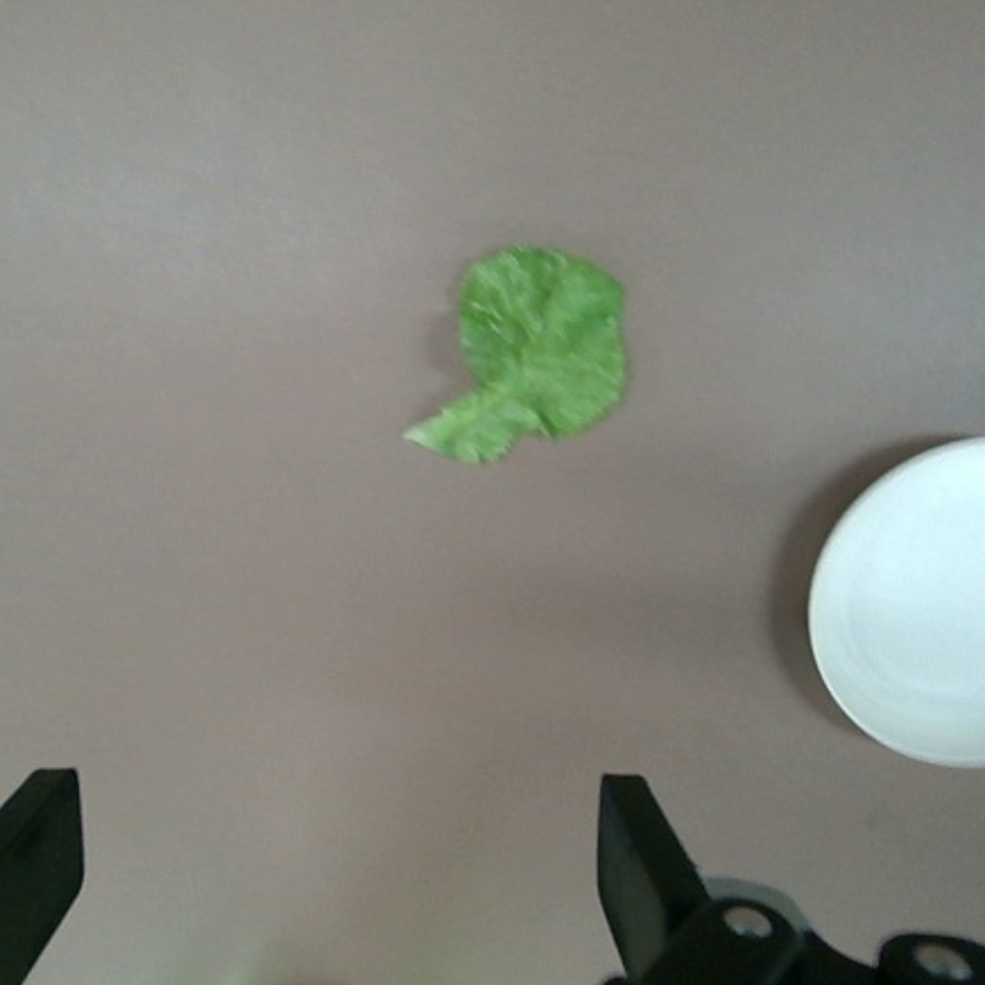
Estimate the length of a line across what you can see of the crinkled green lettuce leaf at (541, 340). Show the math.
Actual size: about 14.2 cm
Edges: (498, 458), (572, 258)
Size in the image = sqrt((572 - 498)^2 + (458 - 258)^2) = 213 px
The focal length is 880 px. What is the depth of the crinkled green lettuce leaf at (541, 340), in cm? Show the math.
Depth = focal length * actual size / size in the image = 880 * 14.2 / 213 = 58.7 cm
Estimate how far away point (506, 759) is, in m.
0.653
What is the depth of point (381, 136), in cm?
57.8
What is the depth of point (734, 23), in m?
0.550
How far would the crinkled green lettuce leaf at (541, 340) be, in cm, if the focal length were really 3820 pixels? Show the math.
Depth = focal length * actual size / size in the image = 3820 * 14.2 / 213 = 254.7 cm
